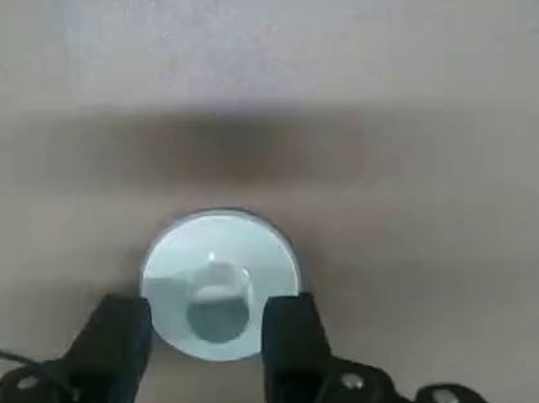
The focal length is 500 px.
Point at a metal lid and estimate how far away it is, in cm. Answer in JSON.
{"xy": [221, 264], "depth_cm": 18.9}
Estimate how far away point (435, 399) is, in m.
0.10
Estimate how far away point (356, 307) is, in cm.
20.0
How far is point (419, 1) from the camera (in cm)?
18.2
